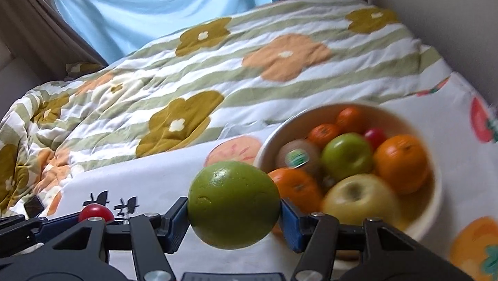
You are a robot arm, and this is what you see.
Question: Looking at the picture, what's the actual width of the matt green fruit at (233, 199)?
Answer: about 4.6 centimeters

